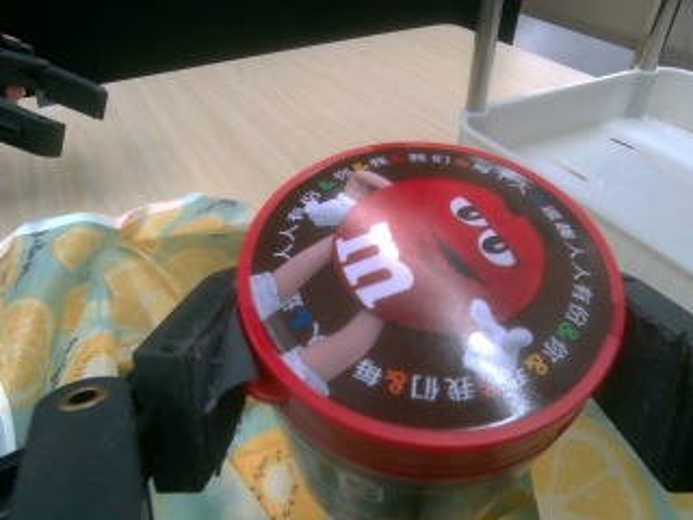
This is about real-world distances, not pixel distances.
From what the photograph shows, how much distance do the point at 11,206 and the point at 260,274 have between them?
0.361m

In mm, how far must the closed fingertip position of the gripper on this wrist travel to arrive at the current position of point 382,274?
33

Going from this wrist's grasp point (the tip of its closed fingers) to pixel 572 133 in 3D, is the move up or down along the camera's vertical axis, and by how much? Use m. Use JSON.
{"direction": "up", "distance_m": 0.098}

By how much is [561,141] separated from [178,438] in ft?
1.090

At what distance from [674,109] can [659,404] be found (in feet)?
1.196

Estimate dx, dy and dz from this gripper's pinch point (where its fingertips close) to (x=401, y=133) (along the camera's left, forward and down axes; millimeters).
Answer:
(-36, 314, -122)

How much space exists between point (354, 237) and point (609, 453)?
97 mm

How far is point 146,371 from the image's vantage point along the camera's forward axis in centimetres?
6.6

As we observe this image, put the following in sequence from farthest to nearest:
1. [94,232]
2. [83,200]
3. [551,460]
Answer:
[83,200] → [94,232] → [551,460]

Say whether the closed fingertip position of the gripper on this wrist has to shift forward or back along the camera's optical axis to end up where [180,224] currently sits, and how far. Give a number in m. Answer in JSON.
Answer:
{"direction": "forward", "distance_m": 0.137}

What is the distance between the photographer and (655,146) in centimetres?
32.3

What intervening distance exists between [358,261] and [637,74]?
0.359 metres

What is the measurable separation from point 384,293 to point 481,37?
230mm

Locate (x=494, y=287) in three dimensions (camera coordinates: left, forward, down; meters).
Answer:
(-0.025, 0.078, 0.005)

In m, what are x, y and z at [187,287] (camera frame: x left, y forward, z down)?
(0.085, 0.258, 0.015)

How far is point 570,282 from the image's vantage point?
79 mm

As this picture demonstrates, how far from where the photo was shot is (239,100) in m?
0.490

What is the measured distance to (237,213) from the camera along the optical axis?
22.4 cm

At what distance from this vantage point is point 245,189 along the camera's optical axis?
0.363 meters

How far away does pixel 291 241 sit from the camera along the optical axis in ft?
0.280

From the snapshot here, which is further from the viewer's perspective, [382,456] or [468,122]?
[468,122]

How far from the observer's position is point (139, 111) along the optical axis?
1.565ft

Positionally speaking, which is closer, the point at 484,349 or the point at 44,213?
the point at 484,349

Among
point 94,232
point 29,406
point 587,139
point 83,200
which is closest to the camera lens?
point 29,406

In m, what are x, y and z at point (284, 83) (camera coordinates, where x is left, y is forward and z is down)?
(0.068, 0.525, -0.196)

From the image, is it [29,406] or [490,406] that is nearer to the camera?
[490,406]

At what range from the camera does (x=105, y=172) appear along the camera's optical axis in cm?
39.0
